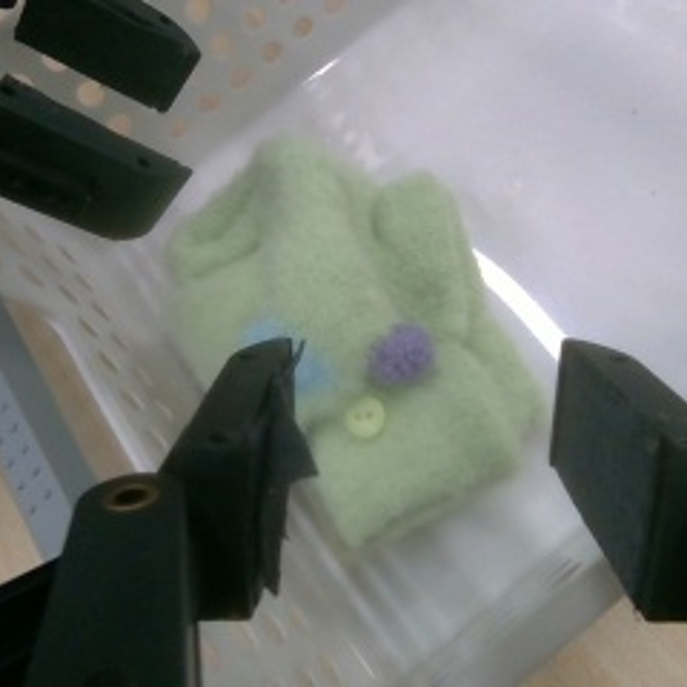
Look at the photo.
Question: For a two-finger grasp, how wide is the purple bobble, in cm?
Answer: 1.6 cm

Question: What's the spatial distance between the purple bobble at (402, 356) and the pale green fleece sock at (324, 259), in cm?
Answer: 3.0 cm

